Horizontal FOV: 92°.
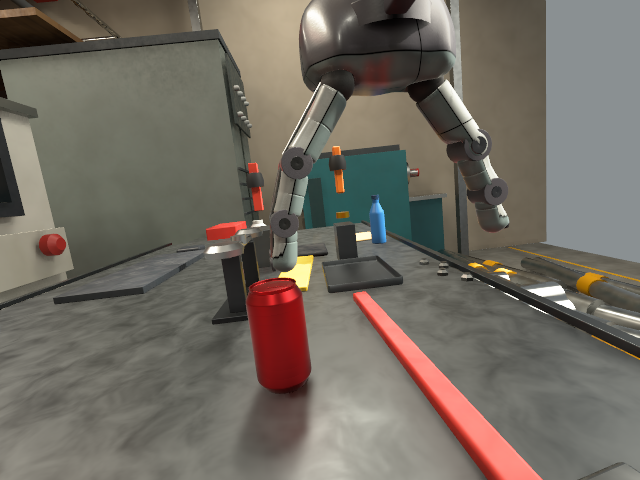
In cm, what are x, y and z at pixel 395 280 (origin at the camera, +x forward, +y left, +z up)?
(72.3, -17.6, -9.5)

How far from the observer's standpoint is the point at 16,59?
283.0 centimetres

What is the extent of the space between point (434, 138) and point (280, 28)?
250.2 cm

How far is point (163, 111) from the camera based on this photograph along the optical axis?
9.697 ft

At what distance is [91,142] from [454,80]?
396.9 centimetres

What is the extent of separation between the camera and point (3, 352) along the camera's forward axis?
59.5 cm

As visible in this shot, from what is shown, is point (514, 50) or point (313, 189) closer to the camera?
point (313, 189)

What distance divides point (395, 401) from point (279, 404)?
13.1cm

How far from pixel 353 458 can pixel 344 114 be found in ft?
14.32

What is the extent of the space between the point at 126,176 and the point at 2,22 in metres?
1.51

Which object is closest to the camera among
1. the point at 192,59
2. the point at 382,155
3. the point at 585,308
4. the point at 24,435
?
the point at 24,435

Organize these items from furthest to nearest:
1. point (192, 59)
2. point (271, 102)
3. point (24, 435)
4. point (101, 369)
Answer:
point (271, 102)
point (192, 59)
point (101, 369)
point (24, 435)

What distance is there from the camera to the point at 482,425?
0.27 metres

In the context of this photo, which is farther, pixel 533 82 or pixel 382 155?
pixel 533 82

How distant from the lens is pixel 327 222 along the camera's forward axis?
348.9cm

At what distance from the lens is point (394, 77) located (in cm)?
17.4

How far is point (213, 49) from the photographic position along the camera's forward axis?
2.90 m

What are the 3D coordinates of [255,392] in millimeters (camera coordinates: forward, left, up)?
(383, 80, -189)

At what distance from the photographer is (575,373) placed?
0.35 meters

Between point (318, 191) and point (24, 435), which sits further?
point (318, 191)

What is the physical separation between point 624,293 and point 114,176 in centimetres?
434.3

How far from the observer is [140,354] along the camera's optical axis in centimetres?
52.1

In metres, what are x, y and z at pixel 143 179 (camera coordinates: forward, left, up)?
(3.036, 1.733, 0.594)
